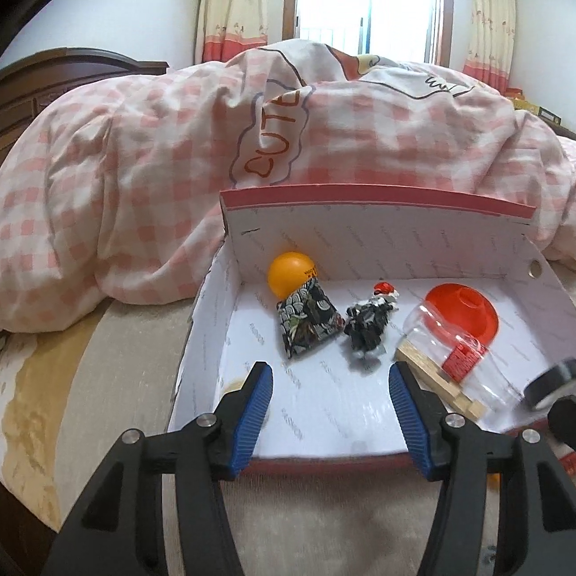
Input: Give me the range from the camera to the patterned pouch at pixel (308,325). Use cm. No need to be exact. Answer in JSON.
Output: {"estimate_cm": 16}
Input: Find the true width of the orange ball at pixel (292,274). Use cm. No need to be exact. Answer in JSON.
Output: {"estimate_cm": 3}
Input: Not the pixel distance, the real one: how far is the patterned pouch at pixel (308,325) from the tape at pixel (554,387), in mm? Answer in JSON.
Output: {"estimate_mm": 153}
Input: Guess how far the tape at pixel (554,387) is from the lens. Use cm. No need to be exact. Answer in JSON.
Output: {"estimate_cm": 11}
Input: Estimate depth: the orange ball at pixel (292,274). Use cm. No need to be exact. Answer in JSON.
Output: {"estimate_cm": 18}
